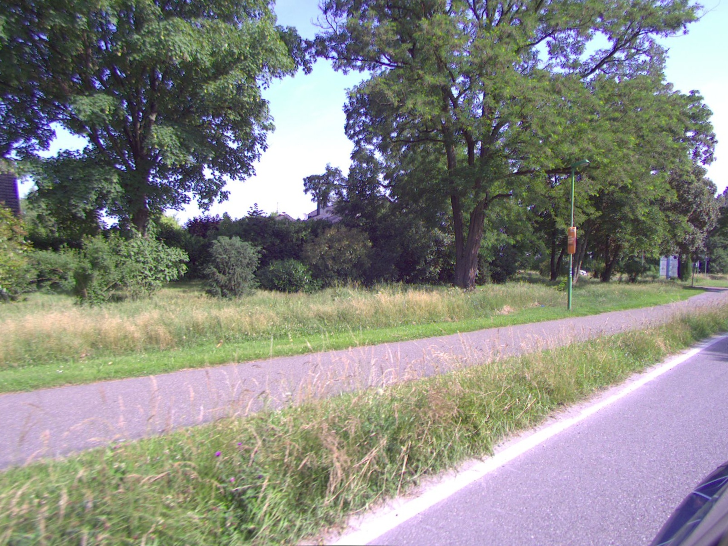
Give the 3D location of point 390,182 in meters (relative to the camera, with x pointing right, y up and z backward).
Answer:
(1.79, 5.99, -30.94)

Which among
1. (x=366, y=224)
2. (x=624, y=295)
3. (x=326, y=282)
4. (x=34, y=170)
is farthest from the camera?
(x=366, y=224)

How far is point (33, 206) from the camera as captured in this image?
15709mm

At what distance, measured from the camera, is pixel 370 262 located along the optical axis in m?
22.7

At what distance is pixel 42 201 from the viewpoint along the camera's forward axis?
561 inches

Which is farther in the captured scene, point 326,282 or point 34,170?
point 326,282

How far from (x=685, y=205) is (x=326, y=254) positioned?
78.2ft

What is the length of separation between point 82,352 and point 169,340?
4.25ft

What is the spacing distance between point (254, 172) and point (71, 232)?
27.0 ft

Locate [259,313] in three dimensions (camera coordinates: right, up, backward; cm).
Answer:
(-210, -79, -899)

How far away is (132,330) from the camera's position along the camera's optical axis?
7.12 m

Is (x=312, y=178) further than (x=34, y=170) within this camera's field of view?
Yes

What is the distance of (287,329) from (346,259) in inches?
424

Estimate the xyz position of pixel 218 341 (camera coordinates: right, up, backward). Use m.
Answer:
(-2.60, -1.18, -7.93)

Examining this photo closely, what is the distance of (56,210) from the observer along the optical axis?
16568 millimetres

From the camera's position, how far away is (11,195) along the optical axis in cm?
2367

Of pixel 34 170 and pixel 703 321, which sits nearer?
pixel 703 321

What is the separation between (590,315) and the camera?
1426 centimetres

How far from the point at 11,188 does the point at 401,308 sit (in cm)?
2461

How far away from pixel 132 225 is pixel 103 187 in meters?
3.03

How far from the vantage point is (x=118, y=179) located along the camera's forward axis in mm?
15879

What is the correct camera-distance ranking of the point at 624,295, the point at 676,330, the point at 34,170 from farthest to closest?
the point at 624,295
the point at 34,170
the point at 676,330

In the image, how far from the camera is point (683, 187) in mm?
29381
